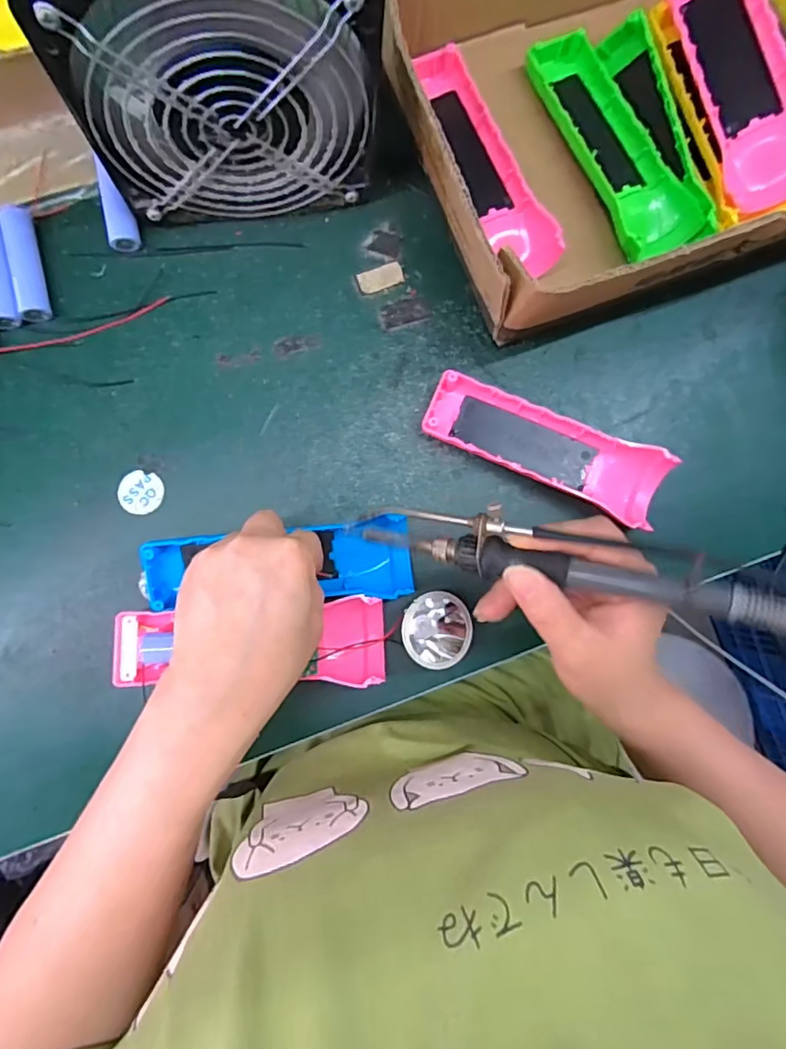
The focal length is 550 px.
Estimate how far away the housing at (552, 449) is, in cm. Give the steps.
Edge pixels: (433, 394), (655, 492)
True span ≈ 15.5 cm
Span in the image = √((655 - 433)² + (492 - 394)²) = 243 px
Depth = focal length × true span / span in the image = 550 × 15.5 / 243 = 35.1 cm
